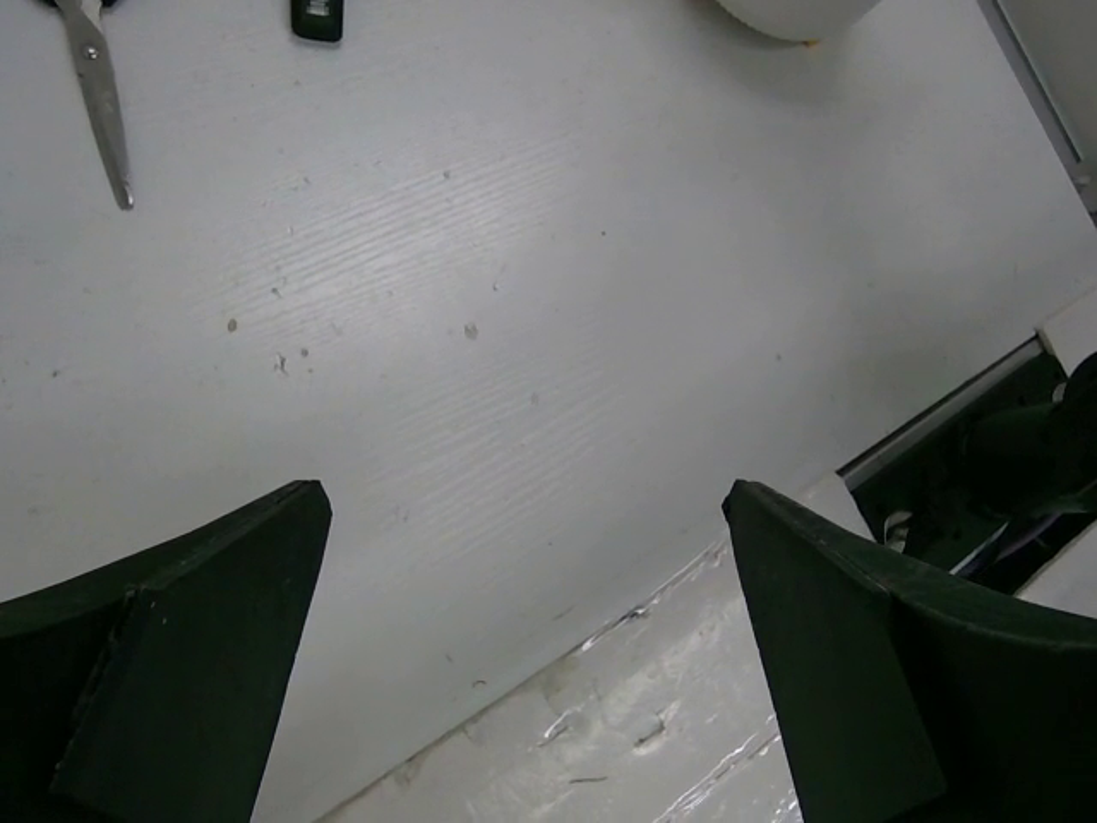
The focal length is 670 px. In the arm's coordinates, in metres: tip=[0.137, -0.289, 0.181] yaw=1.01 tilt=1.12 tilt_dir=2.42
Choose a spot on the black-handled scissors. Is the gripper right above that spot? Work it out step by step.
Black-handled scissors: pixel (89, 50)
Spot straight below the gripper: (427, 530)
Error right in the image ≈ -0.157 m
Error up in the image ≈ 0.207 m
Image right, in the arm's axes = (cos(yaw), sin(yaw)) = (cos(1.01), sin(1.01)) = (0.532, 0.847)
Image up, in the arm's axes = (-sin(yaw), cos(yaw)) = (-0.847, 0.532)
Move = error right · image right + error up · image up = -0.157 · (0.532, 0.847) + 0.207 · (-0.847, 0.532) = (-0.259, -0.023) m
New position = tip + move = (0.137, -0.289) + (-0.259, -0.023) = (-0.122, -0.312) m
Length of the move = √((-0.259)² + (-0.023)²) = 0.260 m
Lined up (within 0.02 m)? 0.260 ≥ 0.02, so no
